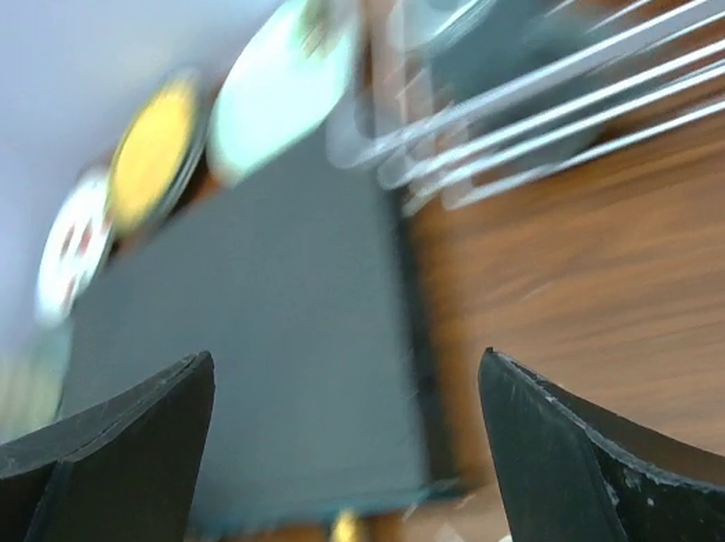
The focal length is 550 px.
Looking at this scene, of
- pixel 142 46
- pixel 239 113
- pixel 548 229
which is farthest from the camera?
pixel 142 46

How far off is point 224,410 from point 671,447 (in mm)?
363

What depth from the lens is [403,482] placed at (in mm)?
290

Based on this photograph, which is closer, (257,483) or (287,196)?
(257,483)

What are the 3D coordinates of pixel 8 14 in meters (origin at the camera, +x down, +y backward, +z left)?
(-0.280, -0.590, 0.386)

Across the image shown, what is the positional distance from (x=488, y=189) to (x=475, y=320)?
8.6 centimetres

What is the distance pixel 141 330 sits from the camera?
0.512 metres

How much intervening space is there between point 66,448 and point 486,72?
0.783ft

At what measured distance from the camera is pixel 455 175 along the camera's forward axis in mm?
319

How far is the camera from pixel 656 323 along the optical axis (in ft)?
0.911

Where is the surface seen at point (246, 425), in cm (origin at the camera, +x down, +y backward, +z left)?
(11.0, -38.1, 8.3)

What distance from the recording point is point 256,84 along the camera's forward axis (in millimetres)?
576

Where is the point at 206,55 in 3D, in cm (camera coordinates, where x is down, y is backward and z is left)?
(-25.6, -65.0, 18.6)

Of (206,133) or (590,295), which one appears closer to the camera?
(590,295)

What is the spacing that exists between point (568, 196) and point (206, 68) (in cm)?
50.4

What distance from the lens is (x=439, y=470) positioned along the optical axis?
299 millimetres

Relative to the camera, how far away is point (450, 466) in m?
0.311

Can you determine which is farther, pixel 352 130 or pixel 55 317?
pixel 55 317

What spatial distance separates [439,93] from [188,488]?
227 millimetres

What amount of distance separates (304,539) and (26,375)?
44.7 cm

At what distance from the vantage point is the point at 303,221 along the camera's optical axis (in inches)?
16.15

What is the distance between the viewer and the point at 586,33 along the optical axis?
24.5 centimetres

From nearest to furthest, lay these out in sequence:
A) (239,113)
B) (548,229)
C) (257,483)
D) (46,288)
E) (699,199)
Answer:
(699,199), (548,229), (257,483), (239,113), (46,288)
